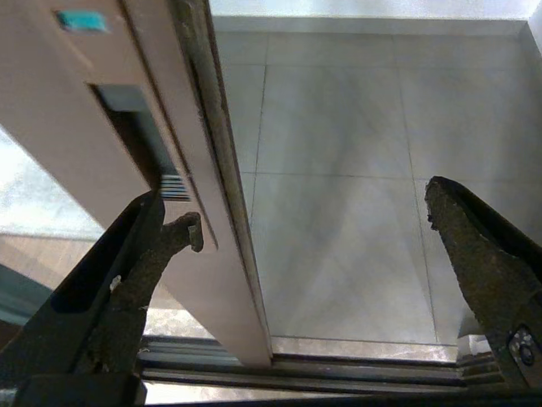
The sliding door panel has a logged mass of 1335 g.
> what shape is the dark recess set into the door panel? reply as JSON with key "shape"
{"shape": "rectangle"}
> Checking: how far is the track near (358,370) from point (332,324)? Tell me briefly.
Close to 0.16m.
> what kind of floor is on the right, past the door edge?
It's a floor of large grey tiles with thin grout lines.
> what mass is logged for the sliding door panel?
The sliding door panel's logged mass is 1335 g.
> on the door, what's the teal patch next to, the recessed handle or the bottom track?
the recessed handle
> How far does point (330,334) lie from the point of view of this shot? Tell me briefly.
It's 1.18m away.
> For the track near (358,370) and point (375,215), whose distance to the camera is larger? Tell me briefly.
Farther: point (375,215)
